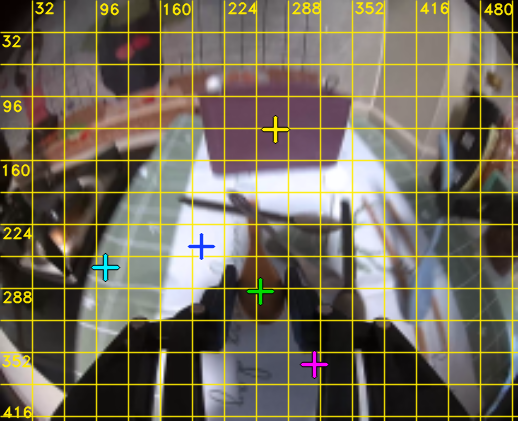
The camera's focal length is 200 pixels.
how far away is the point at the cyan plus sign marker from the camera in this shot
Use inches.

5.8

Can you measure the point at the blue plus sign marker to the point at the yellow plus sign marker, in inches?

6.1

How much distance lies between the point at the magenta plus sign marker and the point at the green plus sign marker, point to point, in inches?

3.0

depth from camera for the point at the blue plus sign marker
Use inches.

7.4

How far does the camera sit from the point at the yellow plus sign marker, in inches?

8.5

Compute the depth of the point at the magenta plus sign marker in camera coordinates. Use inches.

4.6

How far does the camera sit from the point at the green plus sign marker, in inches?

4.5

